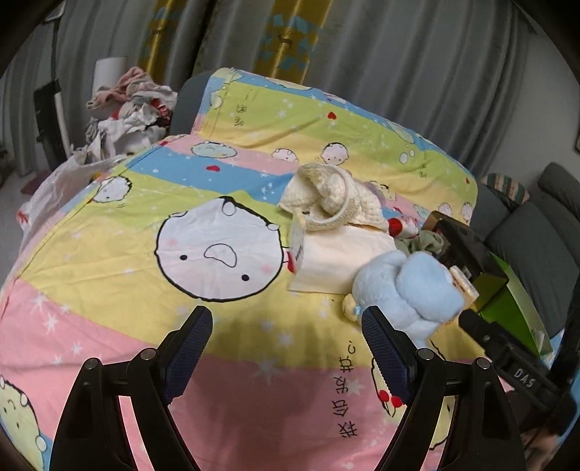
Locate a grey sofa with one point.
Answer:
[537,239]

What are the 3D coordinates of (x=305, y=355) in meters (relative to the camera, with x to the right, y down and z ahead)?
(0.016, 0.092, 0.175)

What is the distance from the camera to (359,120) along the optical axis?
1.735 feet

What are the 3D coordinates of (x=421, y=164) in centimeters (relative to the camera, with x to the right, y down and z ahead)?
(42.3, -26.4, 58.3)

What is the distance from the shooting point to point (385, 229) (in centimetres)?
26.2

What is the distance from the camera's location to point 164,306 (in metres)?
0.167

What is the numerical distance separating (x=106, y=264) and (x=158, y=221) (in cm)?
8.5

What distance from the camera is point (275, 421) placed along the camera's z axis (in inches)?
4.91

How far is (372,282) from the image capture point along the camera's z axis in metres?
0.189

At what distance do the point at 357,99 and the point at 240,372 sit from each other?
3.598 feet

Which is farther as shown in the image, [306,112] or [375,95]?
[375,95]

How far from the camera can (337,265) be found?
0.680ft

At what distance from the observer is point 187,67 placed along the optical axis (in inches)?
26.75

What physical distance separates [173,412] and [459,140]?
157.4 cm

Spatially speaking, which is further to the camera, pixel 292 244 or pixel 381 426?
pixel 292 244

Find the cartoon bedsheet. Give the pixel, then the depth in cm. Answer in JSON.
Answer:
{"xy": [152, 203], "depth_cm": 25.4}

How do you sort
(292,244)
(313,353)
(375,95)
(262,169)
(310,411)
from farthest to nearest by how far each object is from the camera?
(375,95) > (262,169) > (292,244) > (313,353) > (310,411)

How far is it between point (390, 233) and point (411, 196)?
366mm

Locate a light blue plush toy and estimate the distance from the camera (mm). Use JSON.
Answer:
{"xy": [410, 290], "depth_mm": 164}

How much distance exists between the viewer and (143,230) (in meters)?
0.217

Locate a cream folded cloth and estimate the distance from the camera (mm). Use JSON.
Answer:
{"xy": [341, 261], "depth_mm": 208}
